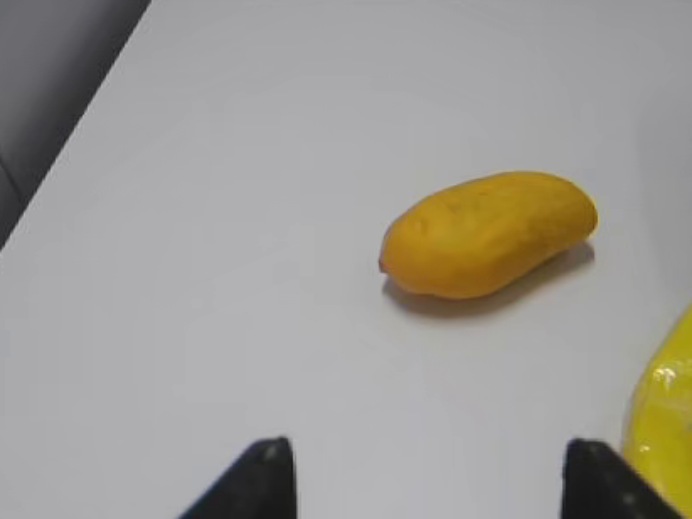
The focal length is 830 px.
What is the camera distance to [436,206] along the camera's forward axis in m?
0.40

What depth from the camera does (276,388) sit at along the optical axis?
0.39m

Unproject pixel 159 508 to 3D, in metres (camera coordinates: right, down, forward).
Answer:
(-0.078, 0.105, 0.355)

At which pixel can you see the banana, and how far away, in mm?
[681,406], 346 mm

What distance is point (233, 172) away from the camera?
509 mm

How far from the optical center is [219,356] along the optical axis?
0.41 meters

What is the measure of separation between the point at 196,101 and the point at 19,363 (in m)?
0.22

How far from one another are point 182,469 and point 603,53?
16.10 inches

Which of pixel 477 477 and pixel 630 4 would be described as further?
pixel 630 4

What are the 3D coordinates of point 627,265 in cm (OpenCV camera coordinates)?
(15.1, 0.3, 43.7)

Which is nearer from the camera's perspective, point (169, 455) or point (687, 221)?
point (169, 455)

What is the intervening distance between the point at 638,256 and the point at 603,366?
8.0cm

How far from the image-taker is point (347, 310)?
42.6cm

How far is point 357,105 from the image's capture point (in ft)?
1.81

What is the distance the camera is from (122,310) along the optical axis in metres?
0.43

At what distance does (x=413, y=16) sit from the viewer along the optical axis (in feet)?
2.07

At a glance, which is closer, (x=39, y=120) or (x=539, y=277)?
(x=539, y=277)

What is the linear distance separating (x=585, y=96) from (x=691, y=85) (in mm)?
74
